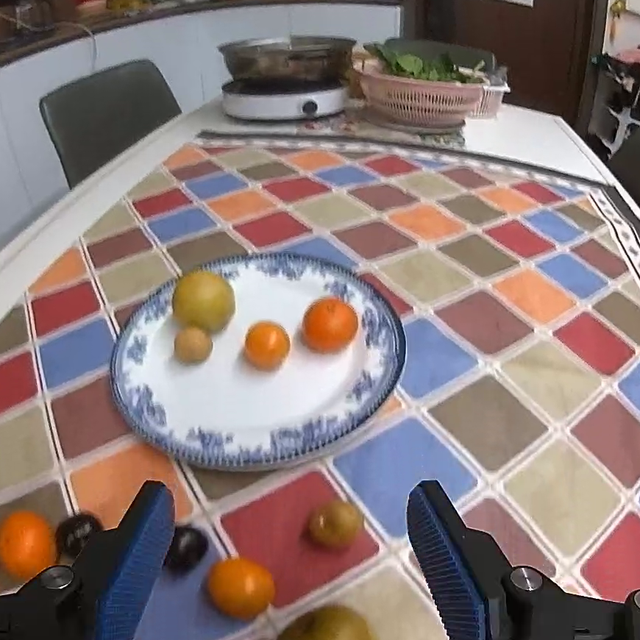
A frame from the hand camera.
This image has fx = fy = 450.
**If a loop walks image rows from top to bottom, which of the green-yellow fruit at column 204, row 296 or the orange at column 240, row 585 does it hit first?**
The green-yellow fruit.

**Would an on-camera flash light the orange at column 240, row 585 less strongly than the green-yellow fruit at column 204, row 296?**
No.

**If they were exactly equal in size, which would fill less of the frame: the orange at column 240, row 585 or the green-yellow fruit at column 204, row 296?**
The green-yellow fruit.

**With a dark bar growing down from the image's top, would the green-yellow fruit at column 204, row 296 stay uncovered longer than the orange at column 240, row 585?**
No.

**In an unaltered print of this photo, which half, left or right, should you tell a friend to check for the green-yellow fruit at column 204, row 296?**
Left.

